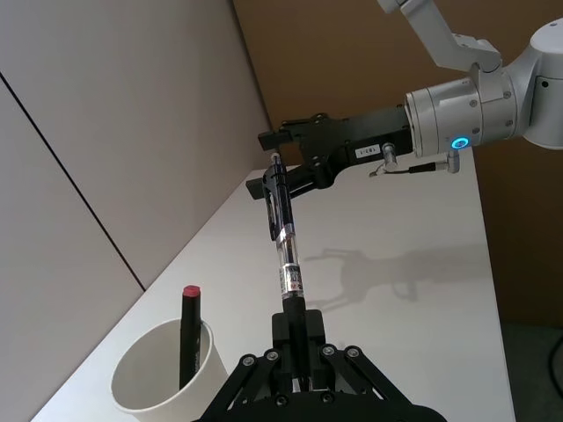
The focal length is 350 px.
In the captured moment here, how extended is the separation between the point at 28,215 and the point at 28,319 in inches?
5.01

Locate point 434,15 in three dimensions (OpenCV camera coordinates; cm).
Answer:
(10.5, -13.3, 23.8)

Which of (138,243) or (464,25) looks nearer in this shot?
(138,243)

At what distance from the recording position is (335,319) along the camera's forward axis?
0.417 m

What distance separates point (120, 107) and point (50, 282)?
11.21 inches

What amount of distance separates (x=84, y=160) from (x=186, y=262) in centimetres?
23.7

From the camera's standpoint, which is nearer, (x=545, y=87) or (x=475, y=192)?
(x=545, y=87)

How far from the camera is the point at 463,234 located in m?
0.489

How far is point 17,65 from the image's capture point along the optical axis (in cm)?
42.6

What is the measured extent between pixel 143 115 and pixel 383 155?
456 mm

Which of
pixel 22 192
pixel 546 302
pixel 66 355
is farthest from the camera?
pixel 546 302

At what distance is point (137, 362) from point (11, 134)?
0.321 m

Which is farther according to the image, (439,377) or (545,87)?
(439,377)

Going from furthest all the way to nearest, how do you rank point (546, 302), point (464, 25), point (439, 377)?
point (546, 302), point (464, 25), point (439, 377)

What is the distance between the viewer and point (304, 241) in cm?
57.8

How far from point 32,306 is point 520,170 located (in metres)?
0.934

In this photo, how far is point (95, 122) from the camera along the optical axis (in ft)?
1.694

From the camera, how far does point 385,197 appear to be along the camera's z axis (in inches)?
24.84

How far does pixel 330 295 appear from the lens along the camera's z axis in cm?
45.4

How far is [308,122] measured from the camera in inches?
14.03

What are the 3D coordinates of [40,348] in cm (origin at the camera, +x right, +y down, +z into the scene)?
(-30.4, 17.9, 43.1)

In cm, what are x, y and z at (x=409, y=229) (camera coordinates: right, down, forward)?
(19.4, 3.5, 53.1)

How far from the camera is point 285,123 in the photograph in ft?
1.212
